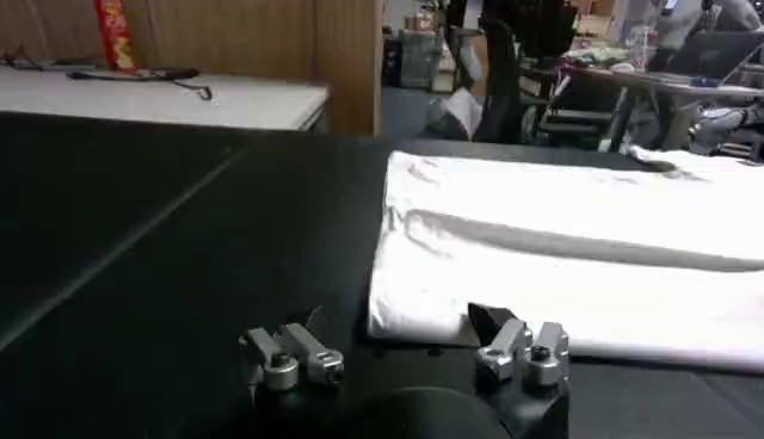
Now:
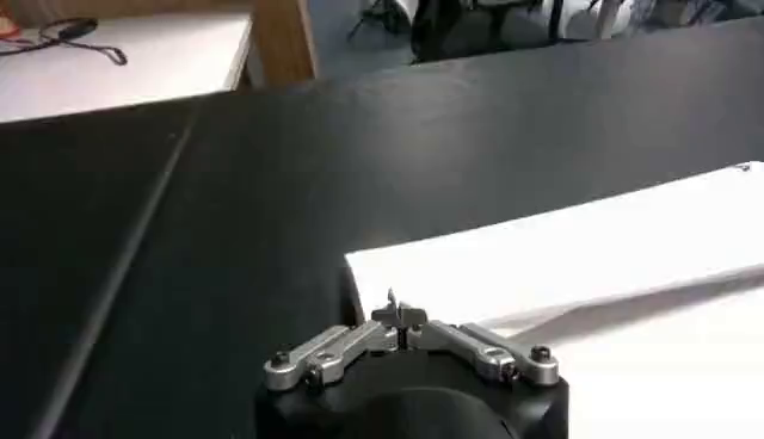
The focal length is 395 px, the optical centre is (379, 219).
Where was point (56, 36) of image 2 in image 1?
[163, 75]
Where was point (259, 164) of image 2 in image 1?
[302, 184]
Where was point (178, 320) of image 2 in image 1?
[170, 294]
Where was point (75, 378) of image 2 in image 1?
[38, 323]
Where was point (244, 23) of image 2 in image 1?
[320, 93]
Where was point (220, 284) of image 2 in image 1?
[226, 272]
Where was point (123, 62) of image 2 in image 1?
[208, 98]
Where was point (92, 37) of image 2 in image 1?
[191, 80]
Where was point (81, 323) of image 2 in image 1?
[72, 275]
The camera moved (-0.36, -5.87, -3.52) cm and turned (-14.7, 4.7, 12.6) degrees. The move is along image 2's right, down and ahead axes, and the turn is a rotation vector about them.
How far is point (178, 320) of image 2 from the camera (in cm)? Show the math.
In image 1: (170, 294)
Lens distortion: small
With the camera's turn undone = (170, 294) rotated by (14.7, -4.7, -12.6) degrees = (145, 242)
Shift in y = 242 - 320 = -78 px
Pixels from centre = 242 - 219 = 23 px
Depth = (focal length * move down - pixels from centre * move ahead) / shift = (395 * (-5.87) - 23 * (-3.52)) / (-78) = (-2318.65 - (-80.96)) / (-78) = -2237.69 / (-78) = 28.7 cm
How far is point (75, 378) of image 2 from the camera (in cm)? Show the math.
In image 1: (38, 323)
Lens distortion: small
With the camera's turn undone = (38, 323) rotated by (14.7, -4.7, -12.6) degrees = (21, 299)
Shift in y = 299 - 378 = -79 px
Pixels from centre = 299 - 219 = 80 px
Depth = (focal length * move down - pixels from centre * move ahead) / shift = (395 * (-5.87) - 80 * (-3.52)) / (-79) = (-2318.65 - (-281.6)) / (-79) = -2037.05 / (-79) = 25.8 cm
